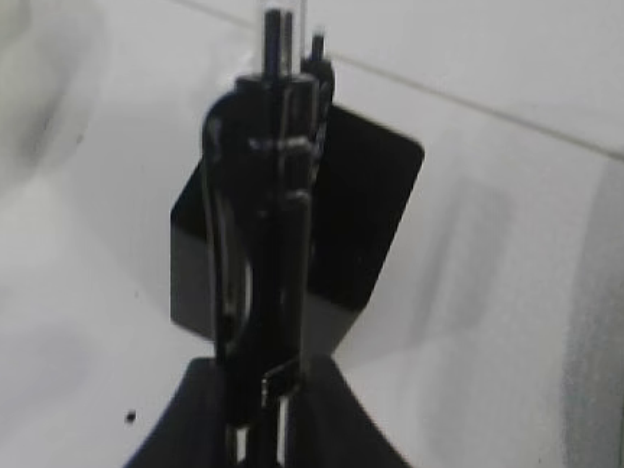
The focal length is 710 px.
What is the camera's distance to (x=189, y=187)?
0.249 m

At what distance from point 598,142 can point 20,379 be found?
1.073ft

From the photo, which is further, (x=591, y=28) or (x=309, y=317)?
(x=591, y=28)

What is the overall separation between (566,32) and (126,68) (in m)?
0.263

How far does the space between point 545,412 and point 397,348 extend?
73 millimetres

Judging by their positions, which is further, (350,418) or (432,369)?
(432,369)

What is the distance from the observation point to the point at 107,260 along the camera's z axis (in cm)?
33.7

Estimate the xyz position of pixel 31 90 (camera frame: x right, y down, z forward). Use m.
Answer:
(-0.149, -0.076, 0.369)

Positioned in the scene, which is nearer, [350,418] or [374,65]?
[350,418]

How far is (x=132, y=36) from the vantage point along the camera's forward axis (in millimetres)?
393

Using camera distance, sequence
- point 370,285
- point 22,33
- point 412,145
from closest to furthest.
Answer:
1. point 370,285
2. point 412,145
3. point 22,33

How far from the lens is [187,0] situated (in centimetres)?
40.9

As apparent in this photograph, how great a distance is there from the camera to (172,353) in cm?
32.3

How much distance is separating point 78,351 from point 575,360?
235mm

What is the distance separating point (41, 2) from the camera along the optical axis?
393mm

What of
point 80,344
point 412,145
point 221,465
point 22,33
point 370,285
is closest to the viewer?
point 221,465

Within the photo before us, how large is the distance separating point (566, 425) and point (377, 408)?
8.8cm

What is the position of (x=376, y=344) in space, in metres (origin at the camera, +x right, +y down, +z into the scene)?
(0.030, 0.053, 0.341)

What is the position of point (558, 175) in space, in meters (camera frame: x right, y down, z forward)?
(0.133, -0.032, 0.397)

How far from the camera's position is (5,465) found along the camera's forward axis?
0.292m

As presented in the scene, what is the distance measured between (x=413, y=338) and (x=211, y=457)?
0.267m

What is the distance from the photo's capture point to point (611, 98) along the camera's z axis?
42.4 centimetres

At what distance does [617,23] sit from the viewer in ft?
1.475
